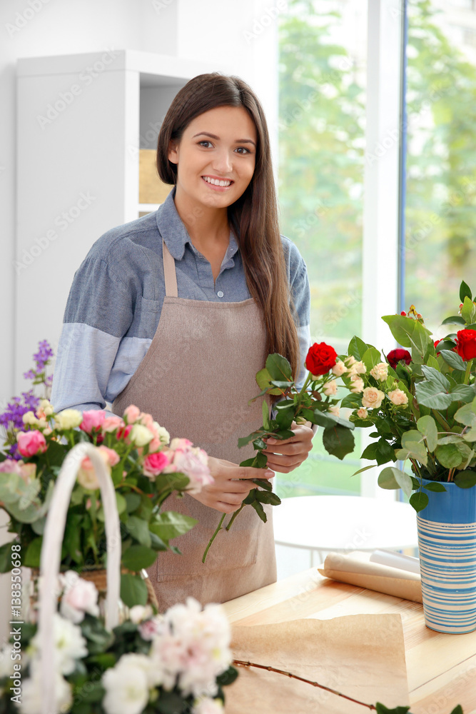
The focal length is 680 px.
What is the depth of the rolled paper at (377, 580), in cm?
129.0
